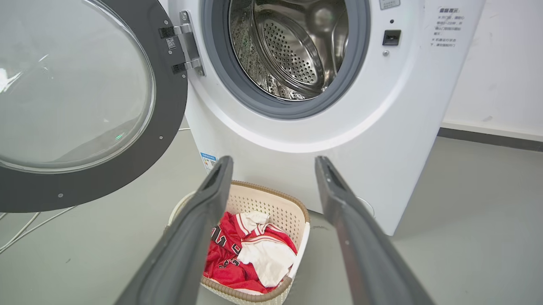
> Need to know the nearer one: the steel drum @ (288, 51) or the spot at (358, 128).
The spot at (358, 128)
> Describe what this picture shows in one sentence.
A two-fingered gripper reaches toward a beige basket of red and white clothes in front of a white front-loading washing machine with its door open.
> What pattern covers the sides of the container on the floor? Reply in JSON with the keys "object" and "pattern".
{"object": "container on the floor", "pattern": "small holes"}
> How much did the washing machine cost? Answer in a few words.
Can't tell from the photo.
